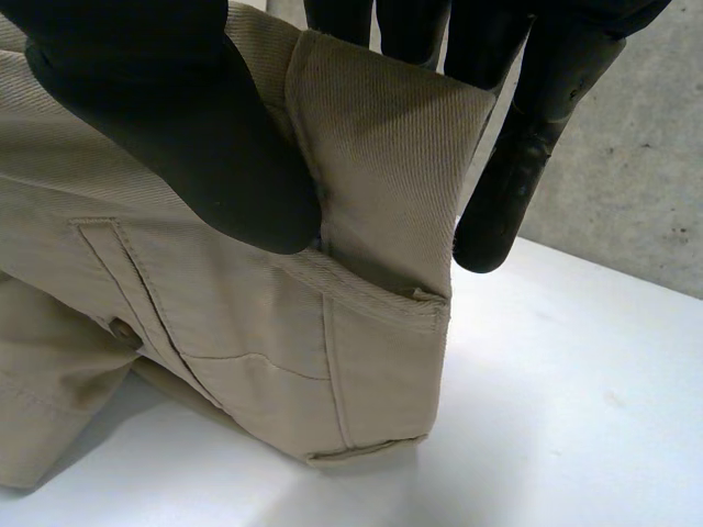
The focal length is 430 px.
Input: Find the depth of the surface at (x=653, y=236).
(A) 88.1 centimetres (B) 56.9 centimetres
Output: (B) 56.9 centimetres
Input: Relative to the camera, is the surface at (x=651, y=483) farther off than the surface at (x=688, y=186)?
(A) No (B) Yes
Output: (A) No
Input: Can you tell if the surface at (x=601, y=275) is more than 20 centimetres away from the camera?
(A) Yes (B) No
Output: (A) Yes
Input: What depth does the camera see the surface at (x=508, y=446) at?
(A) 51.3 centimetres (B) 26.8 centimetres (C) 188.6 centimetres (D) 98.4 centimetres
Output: (B) 26.8 centimetres
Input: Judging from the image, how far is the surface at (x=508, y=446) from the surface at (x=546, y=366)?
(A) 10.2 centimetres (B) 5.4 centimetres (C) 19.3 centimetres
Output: (A) 10.2 centimetres
